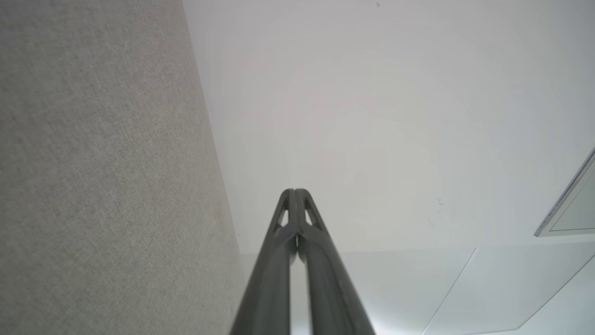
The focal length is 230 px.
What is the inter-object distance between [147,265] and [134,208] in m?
0.06

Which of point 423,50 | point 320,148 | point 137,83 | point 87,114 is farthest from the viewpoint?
point 320,148

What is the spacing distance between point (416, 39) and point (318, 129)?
29.0 centimetres

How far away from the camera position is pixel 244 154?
65.3 centimetres

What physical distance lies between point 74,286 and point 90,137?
9.9 cm

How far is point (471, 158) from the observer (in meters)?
0.60

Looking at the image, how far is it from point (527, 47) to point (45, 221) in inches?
30.92

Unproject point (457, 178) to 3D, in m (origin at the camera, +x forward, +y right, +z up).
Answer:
(0.636, 0.458, -0.062)

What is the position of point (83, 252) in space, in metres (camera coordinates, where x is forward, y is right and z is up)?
(0.147, -0.143, -0.065)

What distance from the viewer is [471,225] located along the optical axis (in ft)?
2.35

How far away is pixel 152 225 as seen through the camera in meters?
0.21

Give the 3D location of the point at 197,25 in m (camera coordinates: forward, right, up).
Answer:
(0.482, -0.209, 0.281)

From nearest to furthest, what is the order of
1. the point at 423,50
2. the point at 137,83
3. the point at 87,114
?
the point at 87,114, the point at 137,83, the point at 423,50

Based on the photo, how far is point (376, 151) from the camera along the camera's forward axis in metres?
0.62

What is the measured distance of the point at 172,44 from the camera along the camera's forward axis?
27.2cm

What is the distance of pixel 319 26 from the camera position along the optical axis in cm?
48.3

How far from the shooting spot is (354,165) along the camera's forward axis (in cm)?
64.9

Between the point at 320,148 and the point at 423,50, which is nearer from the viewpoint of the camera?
the point at 423,50

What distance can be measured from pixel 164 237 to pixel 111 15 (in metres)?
0.20

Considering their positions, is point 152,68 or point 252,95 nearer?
point 152,68

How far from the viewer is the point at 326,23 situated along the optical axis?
0.48 metres

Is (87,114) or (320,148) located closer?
(87,114)

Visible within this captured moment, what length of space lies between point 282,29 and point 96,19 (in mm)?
388
